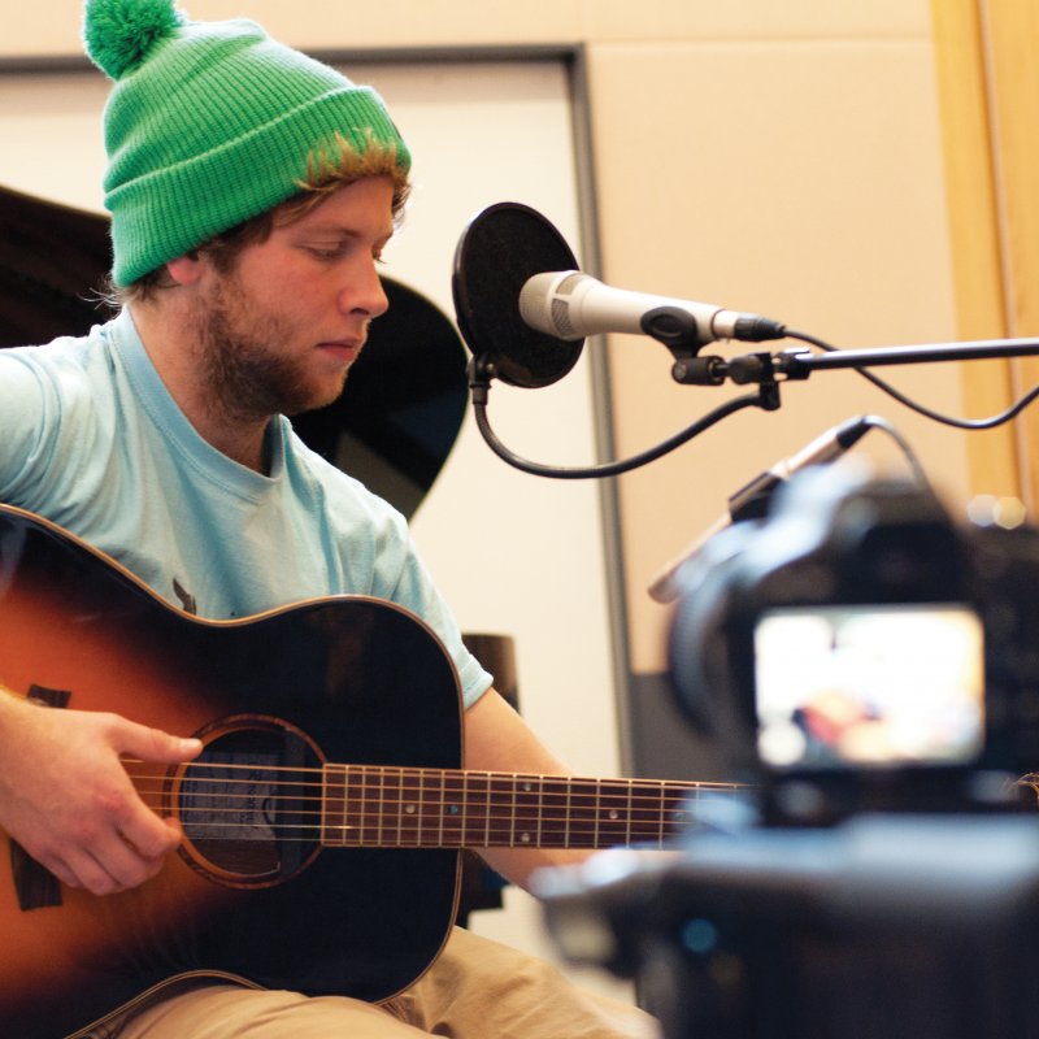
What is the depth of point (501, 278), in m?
2.023
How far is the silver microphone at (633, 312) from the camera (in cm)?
197.5
